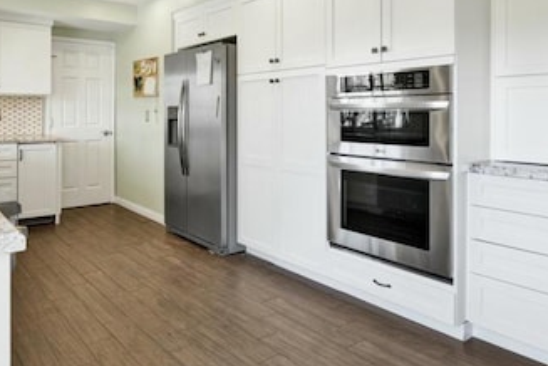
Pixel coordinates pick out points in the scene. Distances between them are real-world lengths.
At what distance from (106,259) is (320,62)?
2202 millimetres

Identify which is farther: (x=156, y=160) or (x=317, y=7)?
(x=156, y=160)

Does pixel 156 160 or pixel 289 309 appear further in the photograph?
pixel 156 160

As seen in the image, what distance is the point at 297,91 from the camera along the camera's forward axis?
3037 millimetres

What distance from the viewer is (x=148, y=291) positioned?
281 cm

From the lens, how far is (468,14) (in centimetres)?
238

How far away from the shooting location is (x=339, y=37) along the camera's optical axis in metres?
2.74

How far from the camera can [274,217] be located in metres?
3.34

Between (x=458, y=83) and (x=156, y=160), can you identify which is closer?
(x=458, y=83)

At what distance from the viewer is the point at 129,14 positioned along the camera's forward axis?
448 cm

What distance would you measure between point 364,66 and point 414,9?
408 mm

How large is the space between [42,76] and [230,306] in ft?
10.6

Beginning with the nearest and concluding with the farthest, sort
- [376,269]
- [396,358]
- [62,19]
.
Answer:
[396,358]
[376,269]
[62,19]

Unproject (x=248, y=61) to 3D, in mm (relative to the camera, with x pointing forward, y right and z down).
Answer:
(3312, -215, -965)

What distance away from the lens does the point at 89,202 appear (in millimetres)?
5050

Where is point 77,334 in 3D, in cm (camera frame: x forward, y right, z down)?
(222, -104, 79)

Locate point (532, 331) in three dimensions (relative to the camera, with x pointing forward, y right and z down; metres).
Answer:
(2.40, 1.16, 0.66)

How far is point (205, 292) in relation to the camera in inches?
113

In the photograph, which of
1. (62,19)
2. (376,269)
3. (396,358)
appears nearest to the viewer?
(396,358)

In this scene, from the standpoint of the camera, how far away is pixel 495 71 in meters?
2.60

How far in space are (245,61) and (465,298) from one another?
209cm

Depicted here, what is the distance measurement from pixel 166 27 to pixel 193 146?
1.40 m

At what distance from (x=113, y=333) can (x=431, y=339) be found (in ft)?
5.45
